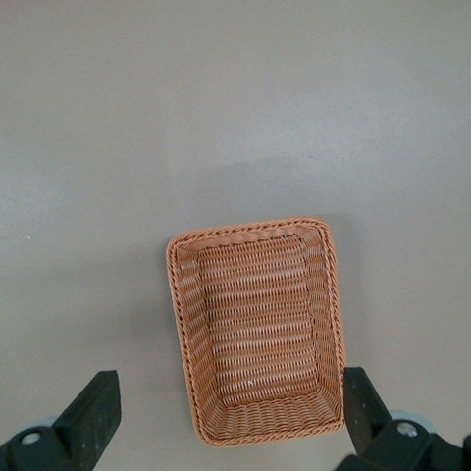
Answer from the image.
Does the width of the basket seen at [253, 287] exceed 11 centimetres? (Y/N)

Y

